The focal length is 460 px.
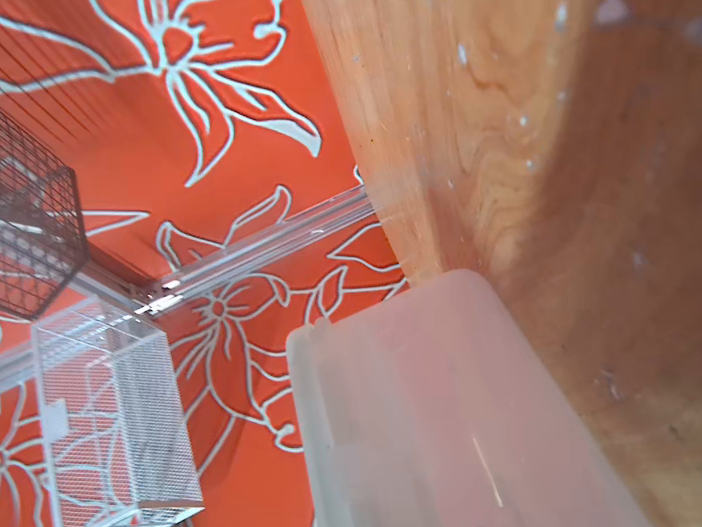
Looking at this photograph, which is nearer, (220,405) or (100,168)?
(100,168)

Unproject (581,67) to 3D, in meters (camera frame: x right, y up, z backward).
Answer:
(0.032, 0.025, -0.061)

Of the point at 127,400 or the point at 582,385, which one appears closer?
the point at 582,385

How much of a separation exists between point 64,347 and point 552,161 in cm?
68.4

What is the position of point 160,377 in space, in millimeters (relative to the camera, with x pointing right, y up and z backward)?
(-258, -150, -686)

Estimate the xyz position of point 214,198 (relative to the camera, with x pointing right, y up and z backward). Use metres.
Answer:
(-0.176, 0.079, -0.666)

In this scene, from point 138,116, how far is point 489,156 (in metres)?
0.508

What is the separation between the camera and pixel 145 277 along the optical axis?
743mm

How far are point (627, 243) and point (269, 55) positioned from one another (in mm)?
519

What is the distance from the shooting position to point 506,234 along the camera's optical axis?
122 mm

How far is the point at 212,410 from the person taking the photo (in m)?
0.691

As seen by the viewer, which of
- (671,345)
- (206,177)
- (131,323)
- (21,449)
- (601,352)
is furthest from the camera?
(21,449)

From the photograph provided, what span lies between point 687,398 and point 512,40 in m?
0.061

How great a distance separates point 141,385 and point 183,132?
317mm

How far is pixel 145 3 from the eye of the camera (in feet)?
1.491

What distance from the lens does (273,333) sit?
0.715m

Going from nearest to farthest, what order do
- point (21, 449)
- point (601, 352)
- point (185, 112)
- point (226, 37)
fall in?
point (601, 352)
point (226, 37)
point (185, 112)
point (21, 449)

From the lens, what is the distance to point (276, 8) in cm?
48.8

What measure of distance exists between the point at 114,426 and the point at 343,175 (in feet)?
1.395

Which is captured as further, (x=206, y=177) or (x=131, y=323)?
(x=131, y=323)

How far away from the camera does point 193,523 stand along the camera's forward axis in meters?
0.634

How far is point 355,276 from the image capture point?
0.720 metres

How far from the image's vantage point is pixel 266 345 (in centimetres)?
71.1
